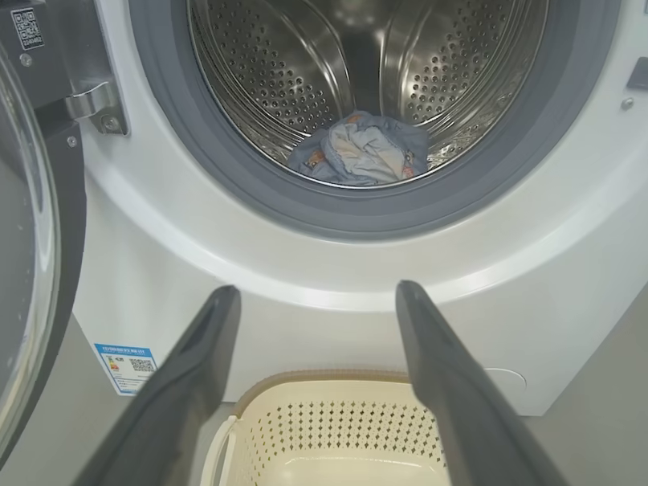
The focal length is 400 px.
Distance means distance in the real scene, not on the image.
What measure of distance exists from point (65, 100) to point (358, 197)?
0.804 ft

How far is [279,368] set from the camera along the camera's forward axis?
1.525 feet

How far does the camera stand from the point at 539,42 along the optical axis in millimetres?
281

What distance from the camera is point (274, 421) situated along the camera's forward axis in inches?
17.44

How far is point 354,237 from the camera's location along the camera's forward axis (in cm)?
37.2

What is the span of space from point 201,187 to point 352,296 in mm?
181

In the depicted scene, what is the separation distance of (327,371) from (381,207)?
0.194 meters

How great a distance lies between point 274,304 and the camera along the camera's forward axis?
402mm

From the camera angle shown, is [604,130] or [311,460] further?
[311,460]

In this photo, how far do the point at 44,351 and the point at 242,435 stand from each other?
0.853ft

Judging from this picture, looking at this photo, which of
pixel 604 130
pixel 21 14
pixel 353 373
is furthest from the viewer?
pixel 353 373

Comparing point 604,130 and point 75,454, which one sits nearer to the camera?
point 604,130

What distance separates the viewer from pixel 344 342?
0.427 m

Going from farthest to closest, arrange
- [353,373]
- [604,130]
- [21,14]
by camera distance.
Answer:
1. [353,373]
2. [604,130]
3. [21,14]

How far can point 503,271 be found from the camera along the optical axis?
1.204 ft

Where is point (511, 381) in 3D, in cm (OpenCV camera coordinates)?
(21.3, 15.8, 45.3)

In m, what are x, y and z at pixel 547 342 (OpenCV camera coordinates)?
(0.234, 0.105, 0.412)

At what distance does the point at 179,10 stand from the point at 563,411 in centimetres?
63.6

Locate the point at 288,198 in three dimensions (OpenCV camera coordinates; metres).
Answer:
(-0.031, -0.039, 0.355)

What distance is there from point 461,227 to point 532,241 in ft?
0.214

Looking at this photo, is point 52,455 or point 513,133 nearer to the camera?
point 513,133

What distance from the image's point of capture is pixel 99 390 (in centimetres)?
53.6

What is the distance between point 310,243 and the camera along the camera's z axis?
1.235ft
